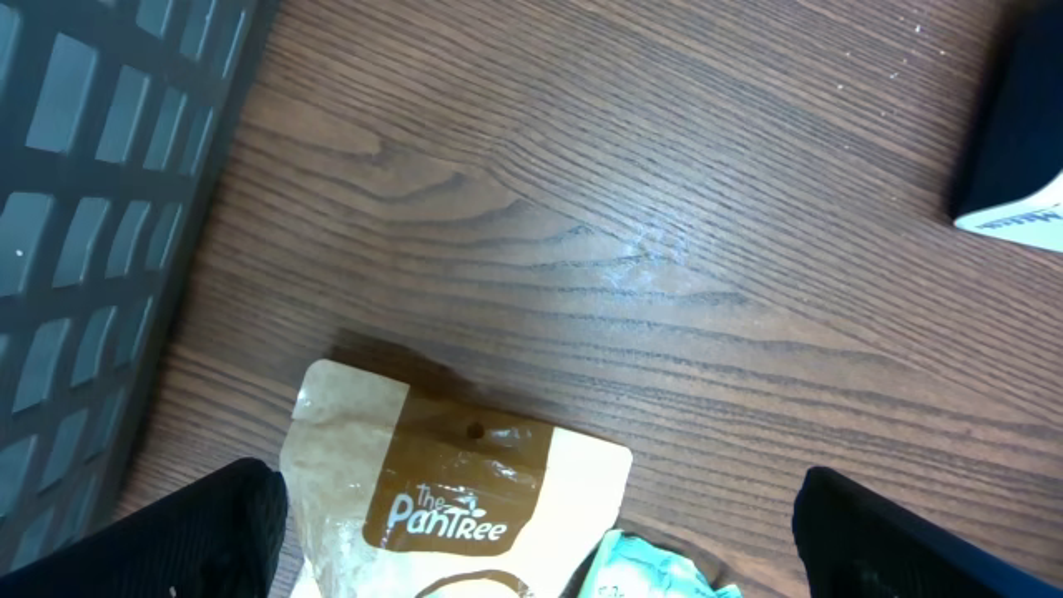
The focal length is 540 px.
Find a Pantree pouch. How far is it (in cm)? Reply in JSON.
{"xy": [455, 497], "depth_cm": 22.8}
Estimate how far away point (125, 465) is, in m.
0.250
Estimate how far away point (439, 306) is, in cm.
25.2
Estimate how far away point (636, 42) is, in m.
0.245
